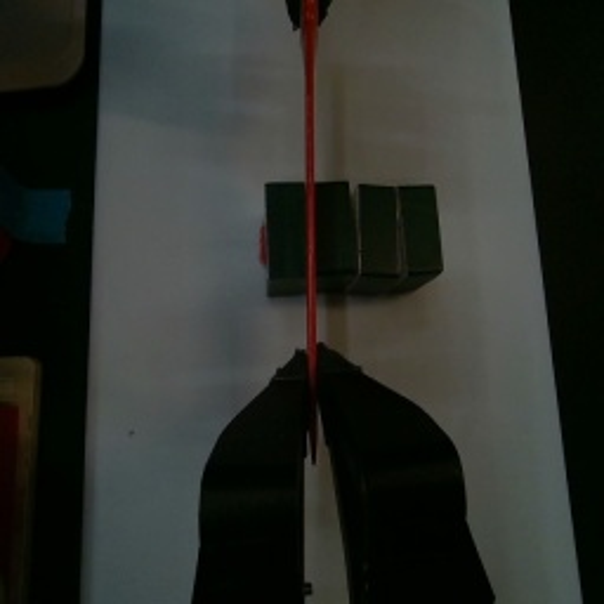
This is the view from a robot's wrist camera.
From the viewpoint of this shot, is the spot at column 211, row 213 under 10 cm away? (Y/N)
N

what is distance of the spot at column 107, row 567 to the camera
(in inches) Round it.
About 7 in from the camera.

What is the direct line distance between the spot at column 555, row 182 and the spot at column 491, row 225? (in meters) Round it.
~0.05 m

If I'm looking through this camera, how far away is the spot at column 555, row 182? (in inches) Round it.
I'd estimate 9 in.

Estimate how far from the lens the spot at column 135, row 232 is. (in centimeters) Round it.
It's 21 cm away.

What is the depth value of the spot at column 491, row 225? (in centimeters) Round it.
Looks like 22 cm.

